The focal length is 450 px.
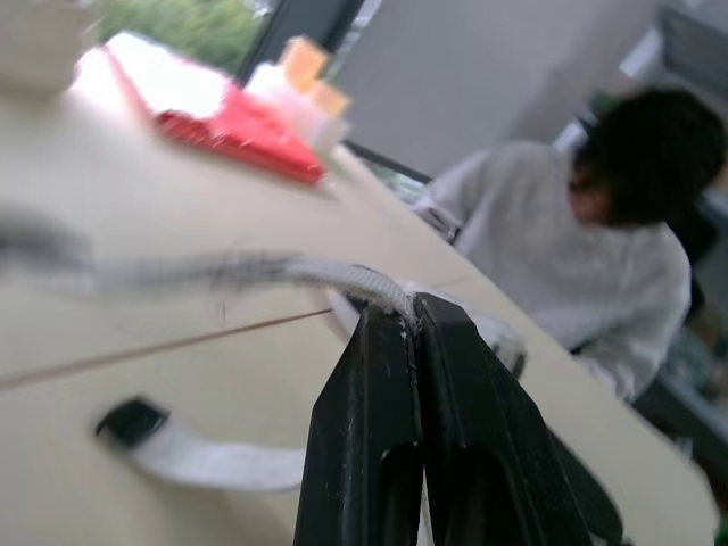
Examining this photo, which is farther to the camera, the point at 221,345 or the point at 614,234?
the point at 614,234

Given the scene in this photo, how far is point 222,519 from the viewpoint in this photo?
0.159 m

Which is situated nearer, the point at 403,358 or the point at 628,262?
the point at 403,358

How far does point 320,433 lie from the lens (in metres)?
0.065

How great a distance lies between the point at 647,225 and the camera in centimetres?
80.7

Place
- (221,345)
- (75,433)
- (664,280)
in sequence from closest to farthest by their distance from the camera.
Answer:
(75,433) → (221,345) → (664,280)

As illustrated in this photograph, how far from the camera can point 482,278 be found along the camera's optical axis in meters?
0.771

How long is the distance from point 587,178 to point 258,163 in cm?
62.9

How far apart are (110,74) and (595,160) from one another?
2.549 feet

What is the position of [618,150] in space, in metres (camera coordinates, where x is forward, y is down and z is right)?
(0.813, -0.219, 0.464)

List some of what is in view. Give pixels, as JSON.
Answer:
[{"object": "strap", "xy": [364, 280]}]

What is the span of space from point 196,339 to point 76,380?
0.187 ft

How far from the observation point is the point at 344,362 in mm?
74

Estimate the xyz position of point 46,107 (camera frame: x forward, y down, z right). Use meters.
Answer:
(0.328, -0.121, -0.238)

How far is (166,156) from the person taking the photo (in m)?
0.377

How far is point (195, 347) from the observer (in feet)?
0.712

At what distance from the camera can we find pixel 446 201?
1020mm
